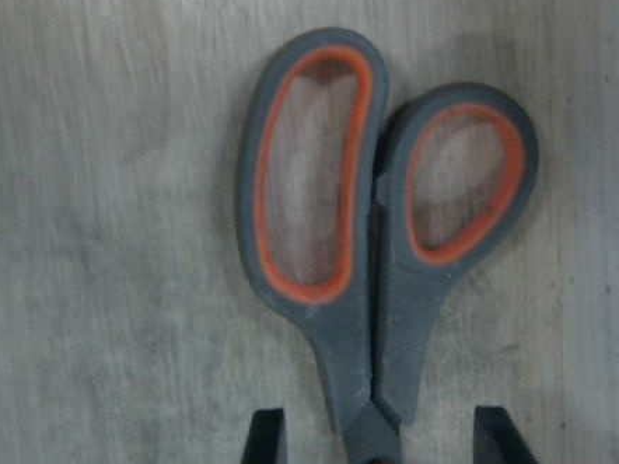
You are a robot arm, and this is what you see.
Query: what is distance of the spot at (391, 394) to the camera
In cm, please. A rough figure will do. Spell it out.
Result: eighteen centimetres
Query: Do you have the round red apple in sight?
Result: no
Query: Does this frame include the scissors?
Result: yes
